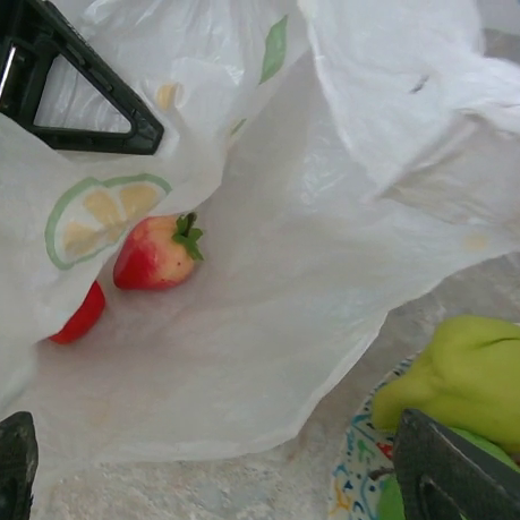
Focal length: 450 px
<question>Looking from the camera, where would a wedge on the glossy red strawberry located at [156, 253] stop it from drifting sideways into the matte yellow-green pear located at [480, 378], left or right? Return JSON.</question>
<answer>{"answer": "right"}</answer>
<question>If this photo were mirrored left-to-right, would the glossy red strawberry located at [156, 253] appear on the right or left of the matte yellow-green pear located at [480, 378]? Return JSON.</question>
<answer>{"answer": "right"}</answer>
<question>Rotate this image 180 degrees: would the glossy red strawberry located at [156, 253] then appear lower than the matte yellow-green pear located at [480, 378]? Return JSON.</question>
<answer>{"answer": "yes"}</answer>
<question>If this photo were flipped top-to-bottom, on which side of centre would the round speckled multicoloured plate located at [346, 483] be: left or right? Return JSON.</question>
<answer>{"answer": "right"}</answer>
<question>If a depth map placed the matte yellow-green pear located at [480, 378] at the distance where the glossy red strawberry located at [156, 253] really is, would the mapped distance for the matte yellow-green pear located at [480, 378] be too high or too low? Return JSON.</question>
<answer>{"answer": "too high"}</answer>
